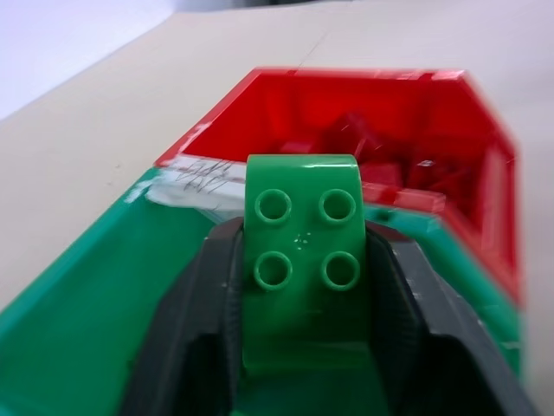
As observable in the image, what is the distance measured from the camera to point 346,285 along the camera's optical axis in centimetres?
8.0

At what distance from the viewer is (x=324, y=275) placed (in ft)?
0.265

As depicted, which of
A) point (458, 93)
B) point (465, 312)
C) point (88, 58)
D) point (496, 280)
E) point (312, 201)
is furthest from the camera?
point (88, 58)

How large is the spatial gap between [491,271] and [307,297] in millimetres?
87

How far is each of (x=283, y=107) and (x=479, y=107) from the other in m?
0.128

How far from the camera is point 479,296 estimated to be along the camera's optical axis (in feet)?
0.394

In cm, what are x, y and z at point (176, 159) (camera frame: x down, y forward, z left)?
(-2.7, 18.2, 5.4)

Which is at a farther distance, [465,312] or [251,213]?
[251,213]

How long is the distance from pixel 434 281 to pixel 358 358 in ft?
0.095

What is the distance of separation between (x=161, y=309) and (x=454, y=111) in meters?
0.210

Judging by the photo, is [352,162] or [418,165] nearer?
[352,162]

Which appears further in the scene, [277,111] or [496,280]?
[277,111]

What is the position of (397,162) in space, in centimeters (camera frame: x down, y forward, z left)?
(-3.1, 22.6, -8.0)

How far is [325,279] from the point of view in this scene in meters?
0.080

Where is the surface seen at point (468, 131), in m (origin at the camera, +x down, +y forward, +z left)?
(-0.049, 0.211, -0.120)

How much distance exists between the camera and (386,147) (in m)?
0.231

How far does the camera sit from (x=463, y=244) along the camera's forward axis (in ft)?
0.397

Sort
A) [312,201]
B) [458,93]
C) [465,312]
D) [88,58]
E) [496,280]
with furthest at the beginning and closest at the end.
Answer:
1. [88,58]
2. [458,93]
3. [496,280]
4. [312,201]
5. [465,312]

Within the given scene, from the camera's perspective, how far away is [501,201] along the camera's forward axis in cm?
18.1

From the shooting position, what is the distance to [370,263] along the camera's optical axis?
0.270ft

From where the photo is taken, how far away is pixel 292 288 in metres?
0.082

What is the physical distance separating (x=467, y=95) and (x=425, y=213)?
12.4cm
